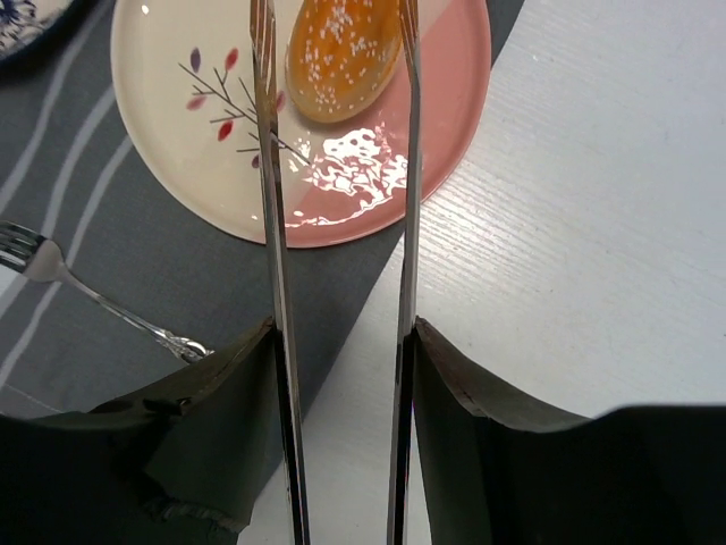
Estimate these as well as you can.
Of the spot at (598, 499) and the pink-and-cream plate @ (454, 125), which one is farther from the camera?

pink-and-cream plate @ (454, 125)

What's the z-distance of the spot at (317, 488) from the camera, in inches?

10.6

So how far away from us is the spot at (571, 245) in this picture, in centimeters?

26.1

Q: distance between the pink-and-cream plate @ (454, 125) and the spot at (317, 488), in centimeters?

22.9

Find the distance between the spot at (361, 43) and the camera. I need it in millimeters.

212

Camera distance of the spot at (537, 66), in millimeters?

256

